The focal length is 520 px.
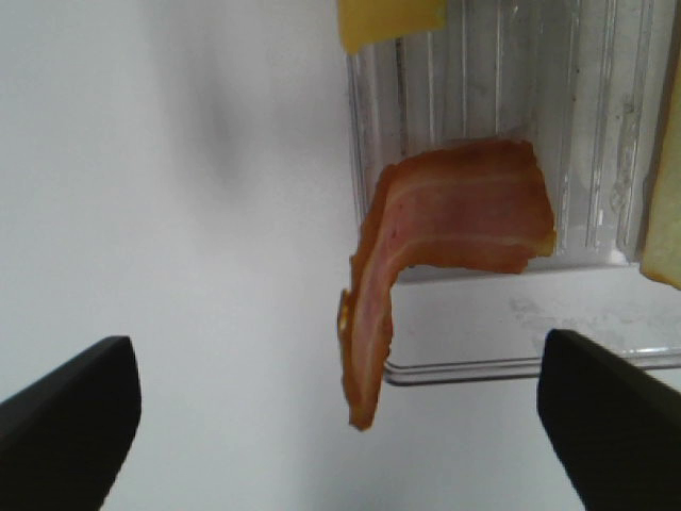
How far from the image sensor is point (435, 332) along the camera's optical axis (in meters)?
0.176

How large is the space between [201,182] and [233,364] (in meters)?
0.080

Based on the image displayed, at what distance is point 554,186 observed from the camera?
188 millimetres

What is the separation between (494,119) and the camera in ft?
0.591

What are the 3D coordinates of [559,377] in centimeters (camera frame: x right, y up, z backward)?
(4.7, -3.1, -11.2)

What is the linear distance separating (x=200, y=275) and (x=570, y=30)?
15.7 centimetres

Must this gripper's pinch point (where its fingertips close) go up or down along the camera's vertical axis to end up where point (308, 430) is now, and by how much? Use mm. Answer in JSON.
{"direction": "down", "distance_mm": 57}

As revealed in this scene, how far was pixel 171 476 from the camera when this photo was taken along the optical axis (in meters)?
0.248

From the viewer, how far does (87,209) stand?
0.648 ft

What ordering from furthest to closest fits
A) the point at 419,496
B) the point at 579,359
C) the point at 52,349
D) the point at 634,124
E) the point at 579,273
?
the point at 419,496 > the point at 52,349 > the point at 579,273 > the point at 634,124 > the point at 579,359

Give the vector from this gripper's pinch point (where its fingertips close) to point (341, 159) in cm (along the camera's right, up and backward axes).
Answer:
(0.1, 5.8, -6.7)

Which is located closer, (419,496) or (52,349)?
(52,349)

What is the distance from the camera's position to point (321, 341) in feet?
0.712

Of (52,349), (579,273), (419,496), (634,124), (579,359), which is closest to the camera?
(579,359)

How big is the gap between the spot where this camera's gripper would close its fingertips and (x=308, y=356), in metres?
0.102

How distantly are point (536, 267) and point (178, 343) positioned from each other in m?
0.147

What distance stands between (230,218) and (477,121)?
0.314 ft

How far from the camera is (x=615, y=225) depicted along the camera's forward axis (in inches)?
7.61

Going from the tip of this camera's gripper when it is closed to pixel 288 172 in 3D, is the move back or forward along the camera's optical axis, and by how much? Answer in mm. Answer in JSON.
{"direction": "forward", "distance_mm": 69}

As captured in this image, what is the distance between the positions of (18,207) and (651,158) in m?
0.228

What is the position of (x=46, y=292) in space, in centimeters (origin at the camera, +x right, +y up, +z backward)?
(-11.7, -2.4, -21.1)

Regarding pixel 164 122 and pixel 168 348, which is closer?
pixel 164 122

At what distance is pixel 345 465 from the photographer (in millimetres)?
243

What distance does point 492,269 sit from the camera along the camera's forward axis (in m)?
0.198

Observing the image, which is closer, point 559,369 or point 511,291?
point 559,369

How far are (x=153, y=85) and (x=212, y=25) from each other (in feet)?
0.095

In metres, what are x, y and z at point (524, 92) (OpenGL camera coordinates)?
(0.062, 0.047, -0.177)
